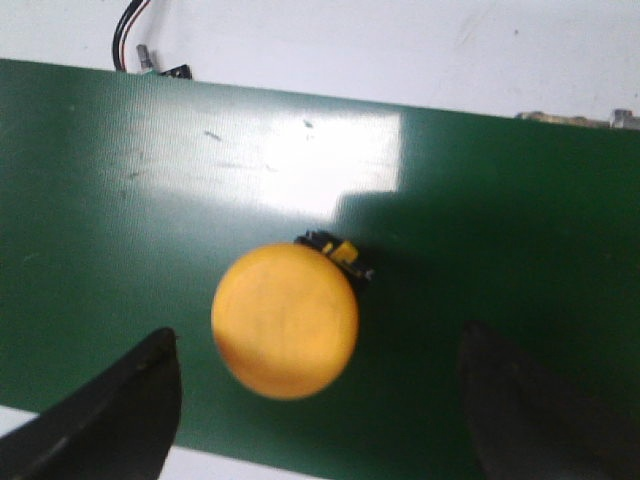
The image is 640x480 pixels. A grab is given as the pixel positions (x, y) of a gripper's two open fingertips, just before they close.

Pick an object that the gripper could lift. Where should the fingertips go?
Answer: [[233, 229], [369, 378]]

